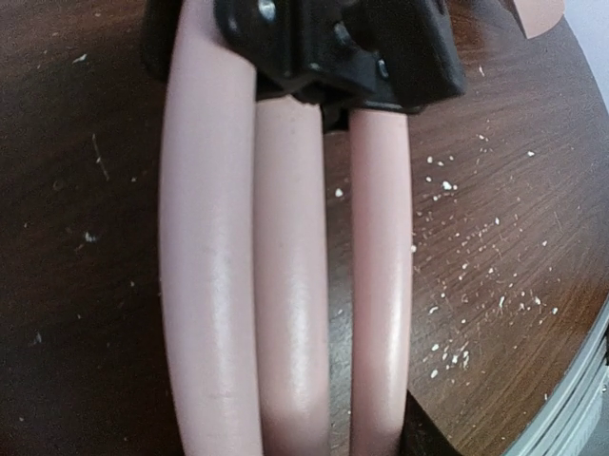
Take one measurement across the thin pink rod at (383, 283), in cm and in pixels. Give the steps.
Actual span ≈ 1.2 cm
Opposite edges: (354, 283), (412, 283)
Span in pixels = 412 − 354 = 58 px
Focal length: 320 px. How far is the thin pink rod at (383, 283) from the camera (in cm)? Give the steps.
Depth = focal length × actual span ÷ span in pixels = 320 × 1.2 ÷ 58 = 6.6 cm
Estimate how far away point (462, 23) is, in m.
0.175
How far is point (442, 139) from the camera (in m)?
0.149
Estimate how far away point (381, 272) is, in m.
0.061
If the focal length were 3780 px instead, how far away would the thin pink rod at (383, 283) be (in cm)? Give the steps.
Depth = focal length × actual span ÷ span in pixels = 3780 × 1.2 ÷ 58 = 78.2 cm
